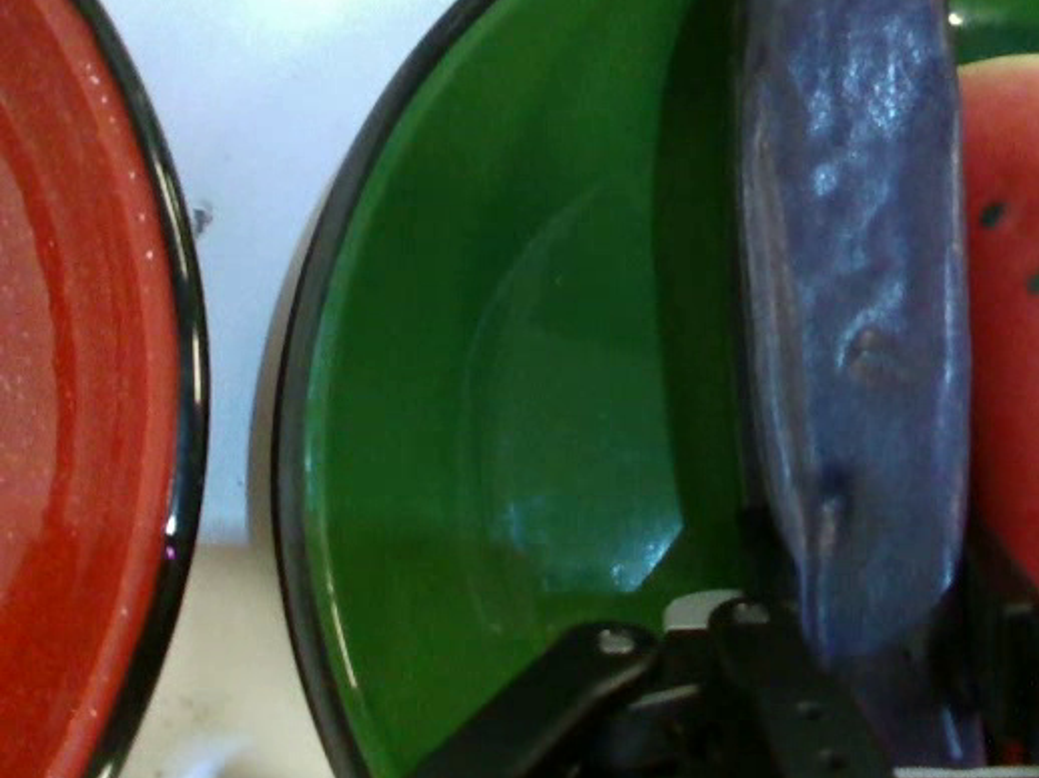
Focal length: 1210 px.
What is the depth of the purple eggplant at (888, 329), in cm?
17.4
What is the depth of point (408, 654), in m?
0.183
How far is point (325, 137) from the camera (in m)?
0.217
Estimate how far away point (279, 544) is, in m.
0.175
